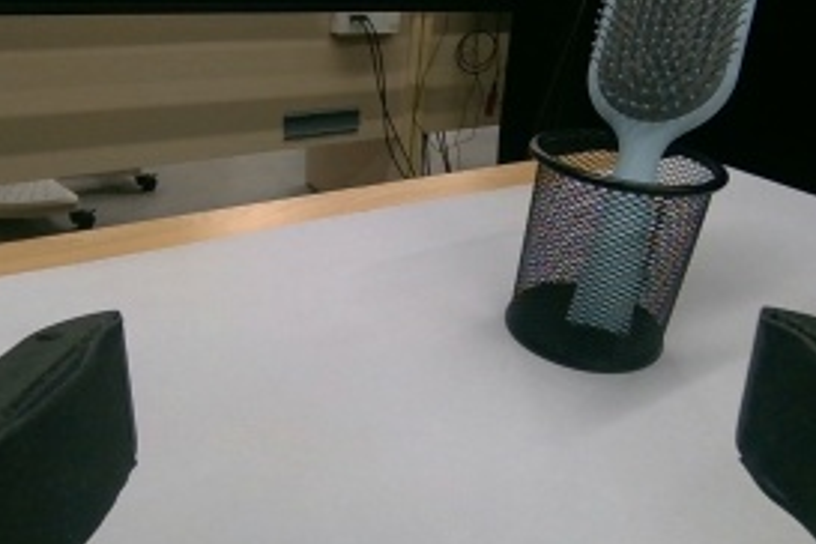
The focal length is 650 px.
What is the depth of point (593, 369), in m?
0.319
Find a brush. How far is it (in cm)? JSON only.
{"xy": [674, 19], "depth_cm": 31.4}
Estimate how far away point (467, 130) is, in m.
1.814
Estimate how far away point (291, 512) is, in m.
0.232
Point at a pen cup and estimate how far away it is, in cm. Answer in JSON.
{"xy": [614, 228], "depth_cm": 28.3}
